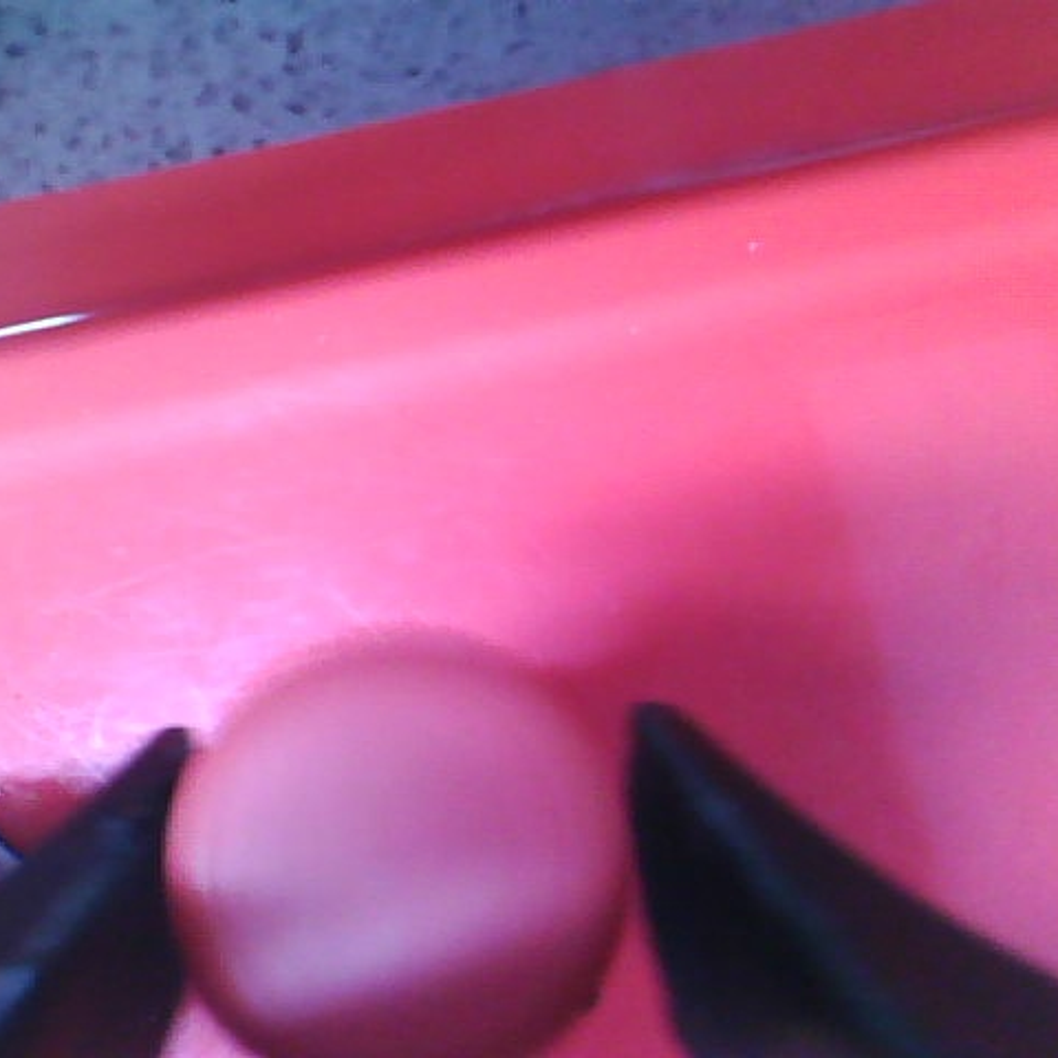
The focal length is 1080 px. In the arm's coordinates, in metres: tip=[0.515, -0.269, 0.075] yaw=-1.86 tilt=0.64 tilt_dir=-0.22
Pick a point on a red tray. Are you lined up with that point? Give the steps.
Red tray: at (752, 450)
Spot straight below the gripper: (433, 801)
Error right in the picture ≈ 0.048 m
Error up in the picture ≈ 0.052 m
Picture right, in the arm's axes = (cos(yaw), sin(yaw)) = (cos(-1.86), sin(-1.86)) = (-0.285, -0.958)
Picture up, in the arm's axes = (-sin(yaw), cos(yaw)) = (0.958, -0.285)
Move = error right × picture right + error up × picture up = 0.048 × (-0.285, -0.958) + 0.052 × (0.958, -0.285) = (0.036, -0.061) m
Target = tip + move = (0.515, -0.269) + (0.036, -0.061) = (0.551, -0.330) m
Length of the move = √(0.036² + (-0.061)²) = 0.071 m
Lined up (within 0.02 m)? 0.071 ≥ 0.02, so no
